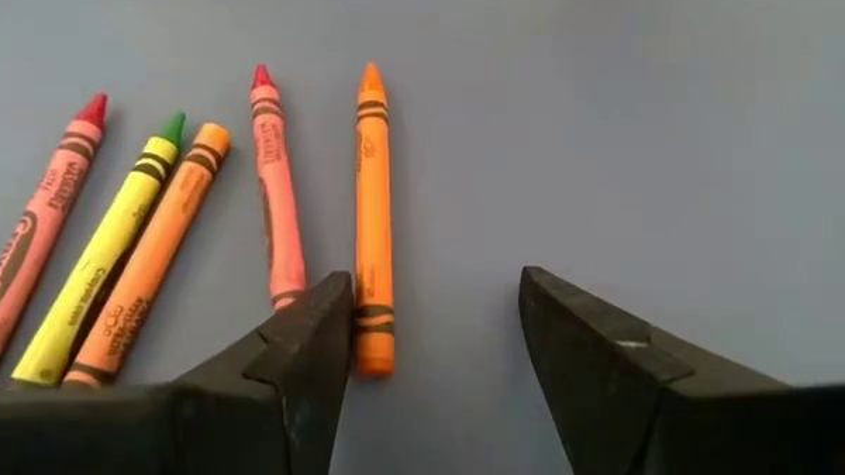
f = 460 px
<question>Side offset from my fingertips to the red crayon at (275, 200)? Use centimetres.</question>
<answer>4.1 centimeters left</answer>
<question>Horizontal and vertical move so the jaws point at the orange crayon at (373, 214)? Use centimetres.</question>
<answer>1.6 centimeters left, 1.7 centimeters up</answer>
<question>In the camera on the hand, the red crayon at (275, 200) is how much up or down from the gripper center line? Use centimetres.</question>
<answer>1.9 centimeters up</answer>
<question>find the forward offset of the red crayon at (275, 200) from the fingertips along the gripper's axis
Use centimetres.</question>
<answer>approximately 1.5 centimeters</answer>
